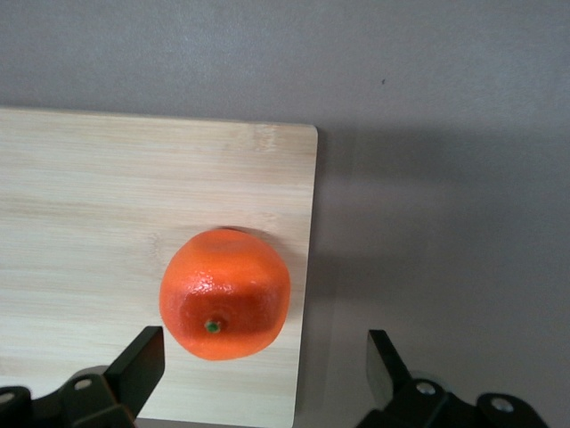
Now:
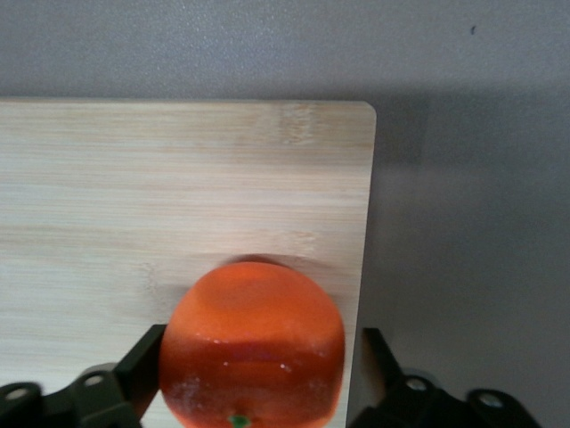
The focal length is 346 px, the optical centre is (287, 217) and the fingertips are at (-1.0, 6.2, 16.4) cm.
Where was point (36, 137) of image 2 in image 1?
[82, 138]
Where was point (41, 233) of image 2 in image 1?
[77, 208]
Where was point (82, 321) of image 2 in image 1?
[100, 278]
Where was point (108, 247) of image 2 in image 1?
[126, 220]
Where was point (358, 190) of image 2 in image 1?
[306, 184]
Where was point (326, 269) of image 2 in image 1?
[283, 241]
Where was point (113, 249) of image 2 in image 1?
[130, 221]
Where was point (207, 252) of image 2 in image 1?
[199, 226]
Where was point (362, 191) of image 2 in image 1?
[308, 185]
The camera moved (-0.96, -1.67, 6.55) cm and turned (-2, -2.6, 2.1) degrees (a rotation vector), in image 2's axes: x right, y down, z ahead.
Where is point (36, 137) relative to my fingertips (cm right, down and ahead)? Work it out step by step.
In image 1: (82, 138)
Lens distortion: small
Without the rotation = (82, 138) rotated by (2, 2.6, -2.1) degrees = (98, 135)
Parallax in x = 98 - 36 = 62 px
Pixels from centre = 98 - 287 = -189 px
Depth = (focal length · move right - pixels from centre · move ahead) / parallax = (346 · (-0.96) - (-189) · 6.55) / 62 = (-332.16 - (-1237.95)) / 62 = 905.79 / 62 = 14.6 cm
Right of the camera = (x - centre x) · depth / focal length = (36 - 287) · 14.6 / 346 = -10.6 cm
Down from the camera = (y - centre y) · depth / focal length = (137 - 217) · 14.6 / 346 = -3.4 cm
From the fingertips = (right, down, depth) - fingertips = (-10.6, -3.4, 14.6) - (-1.0, 6.2, 16.4) = (-9.6, -9.6, -1.8) cm
Between the fingers? no
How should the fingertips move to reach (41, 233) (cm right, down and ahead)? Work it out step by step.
In image 1: (77, 208)
Lens distortion: small
Without the rotation = (77, 208) rotated by (2, 2.6, -2.1) degrees = (97, 204)
Parallax in x = 97 - 41 = 56 px
Pixels from centre = 97 - 287 = -190 px
Depth = (focal length · move right - pixels from centre · move ahead) / parallax = (346 · (-0.96) - (-190) · 6.55) / 56 = (-332.16 - (-1244.5)) / 56 = 912.34 / 56 = 16.3 cm
Right of the camera ≈ -11.8 cm
Down from the camera ≈ 0.7 cm
From the fingertips = (right, down, depth) - fingertips = (-11.8, 0.7, 16.3) - (-1.0, 6.2, 16.4) = (-10.8, -5.5, -0.1) cm
Between the fingers? no
